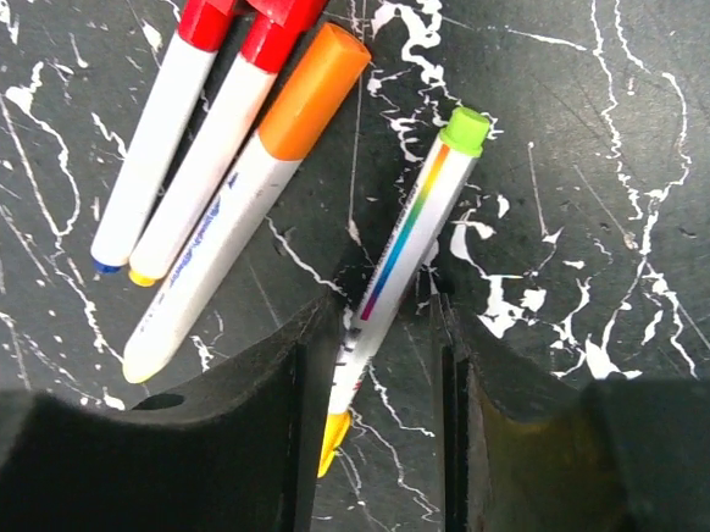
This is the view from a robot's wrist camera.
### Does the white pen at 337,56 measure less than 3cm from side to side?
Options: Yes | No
Yes

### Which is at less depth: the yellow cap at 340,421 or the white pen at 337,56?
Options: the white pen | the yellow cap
the white pen

